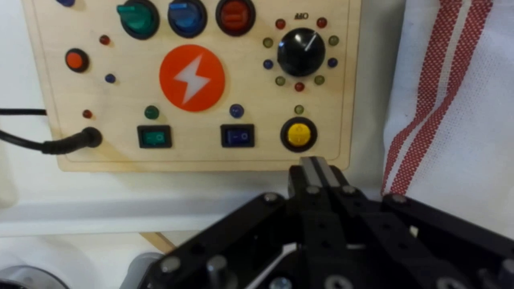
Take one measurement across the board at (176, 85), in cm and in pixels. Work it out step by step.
True size ≈ 19.2 cm
Opposite edges: (41, 85), (354, 85)
Size in the image = 354 - 41 = 313 px
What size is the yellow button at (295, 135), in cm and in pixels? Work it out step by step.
True size ≈ 1.4 cm
Opposite edges: (287, 135), (311, 135)
Size in the image = 311 - 287 = 24 px
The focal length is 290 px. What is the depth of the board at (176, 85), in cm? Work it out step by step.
Distance = focal length * true size / size in the image = 290 * 19.2 / 313 = 17.8 cm
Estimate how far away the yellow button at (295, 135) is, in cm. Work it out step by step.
Distance = focal length * true size / size in the image = 290 * 1.4 / 24 = 16.9 cm
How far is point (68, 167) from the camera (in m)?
0.199
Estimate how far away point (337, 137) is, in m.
0.182
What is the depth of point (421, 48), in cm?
16.5
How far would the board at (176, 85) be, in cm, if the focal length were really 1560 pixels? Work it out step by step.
Distance = focal length * true size / size in the image = 1560 * 19.2 / 313 = 95.7 cm
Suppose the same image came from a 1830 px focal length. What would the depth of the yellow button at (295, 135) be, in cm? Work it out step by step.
Distance = focal length * true size / size in the image = 1830 * 1.4 / 24 = 106.8 cm
